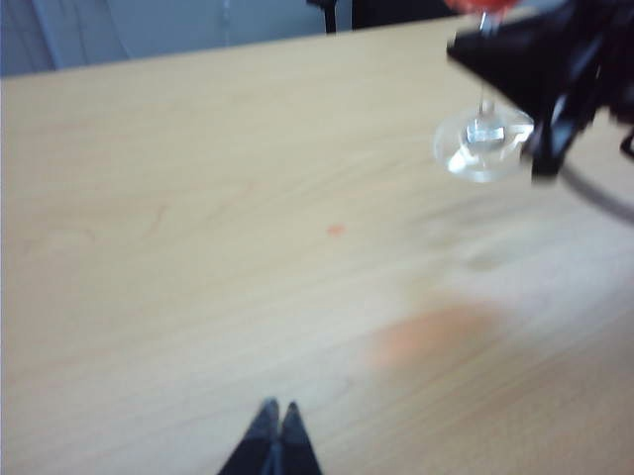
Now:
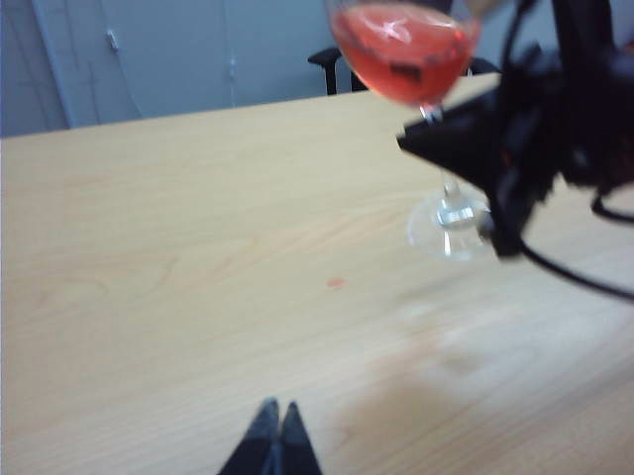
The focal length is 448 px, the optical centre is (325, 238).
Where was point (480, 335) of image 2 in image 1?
[487, 283]
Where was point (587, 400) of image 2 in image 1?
[598, 348]
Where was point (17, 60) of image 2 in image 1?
out of view
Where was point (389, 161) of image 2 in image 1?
[395, 104]
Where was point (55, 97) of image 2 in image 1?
[42, 42]
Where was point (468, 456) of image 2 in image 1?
[473, 405]
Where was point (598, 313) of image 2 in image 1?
[611, 259]
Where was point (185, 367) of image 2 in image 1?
[179, 316]
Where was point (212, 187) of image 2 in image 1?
[204, 131]
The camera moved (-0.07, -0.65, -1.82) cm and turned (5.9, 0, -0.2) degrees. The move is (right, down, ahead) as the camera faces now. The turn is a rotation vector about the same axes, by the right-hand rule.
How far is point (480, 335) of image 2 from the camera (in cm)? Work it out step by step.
Match in image 1: (487, 283)
Lens distortion: small
With the camera's turn undone = (487, 283) rotated by (-5.9, 0, 0.2) degrees = (489, 331)
Shift in x = 489 - 480 = 9 px, too small to triangulate
Estimated depth ≈ 30.1 cm
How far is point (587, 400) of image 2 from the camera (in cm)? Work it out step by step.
Match in image 1: (598, 348)
Lens distortion: small
With the camera's turn undone = (598, 348) rotated by (-5.9, 0, 0.2) degrees = (606, 399)
Shift in x = 606 - 587 = 19 px
Pixels from centre = 606 - 325 = 281 px
Depth = (focal length * move right - pixels from centre * move ahead) / shift = (448 * (-0.07) - 281 * (-1.82)) / 19 = (-31.36 - (-511.42)) / 19 = 480.06 / 19 = 25.3 cm
